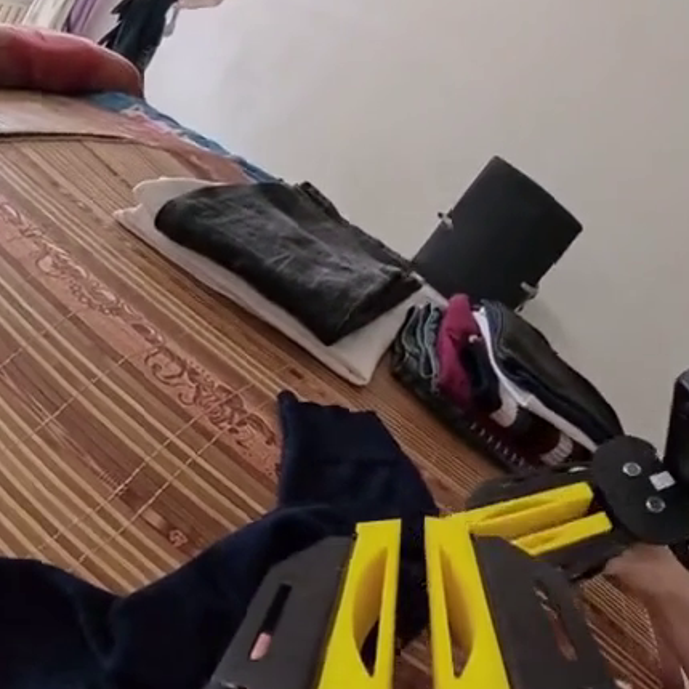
[request] the camera and the spot at pixel <531, 122> more than 1.6m apart?
[reply] Yes.
[request] How much more distant from the viewpoint is the spot at pixel <359, 181> than the spot at pixel <90, 507> in metres? Number only.
[reply] 2.75
[request] Along the viewing direction, how far away is the spot at pixel <670, 303> in metres? Number only.
[reply] 2.53
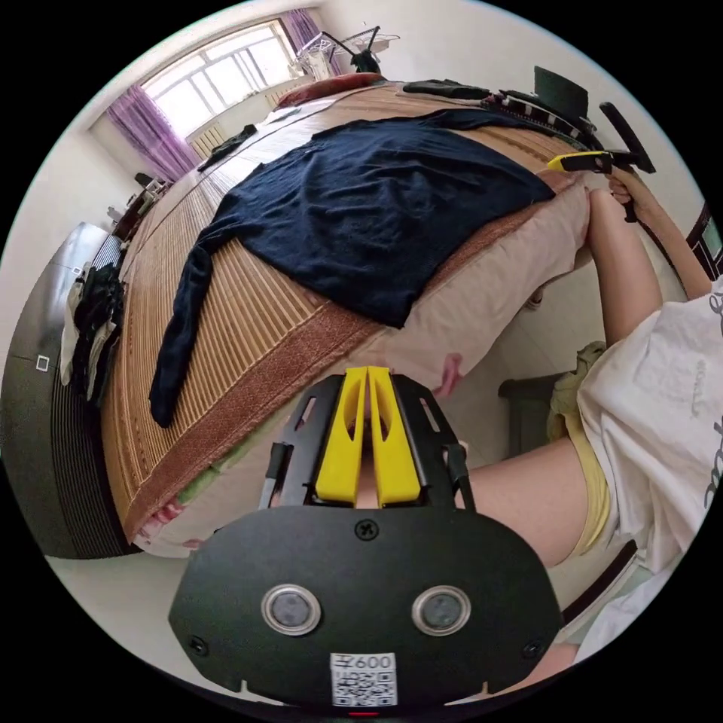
[request] the camera and the spot at pixel <217, 392> more than 0.19m apart?
[reply] Yes.
[request] How much more distant from the viewpoint is the spot at pixel <477, 437> than the spot at pixel <434, 234> in metres? Number only.
[reply] 0.54
[request] Along the viewing direction, how far away is the spot at pixel <273, 407> in metres? Number only.
[reply] 0.25
